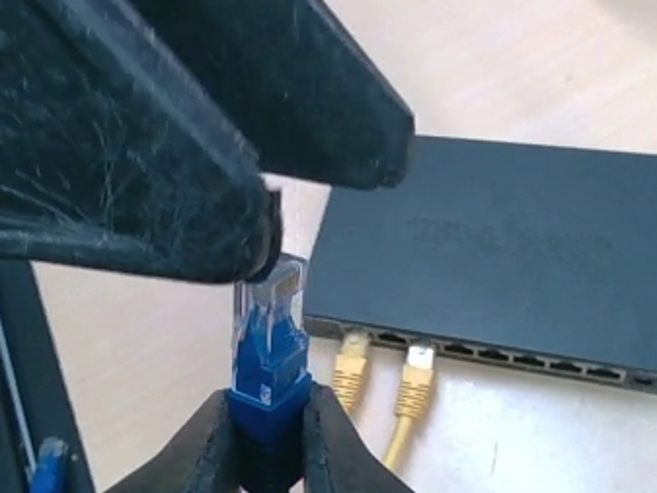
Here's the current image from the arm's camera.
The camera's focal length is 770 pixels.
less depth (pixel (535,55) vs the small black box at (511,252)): the small black box at (511,252)
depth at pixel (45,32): 8.2 cm
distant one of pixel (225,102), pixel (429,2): pixel (429,2)
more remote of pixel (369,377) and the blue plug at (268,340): pixel (369,377)
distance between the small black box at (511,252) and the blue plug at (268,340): 22.3 cm
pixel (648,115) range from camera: 37.3 cm
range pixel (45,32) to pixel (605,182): 29.1 cm
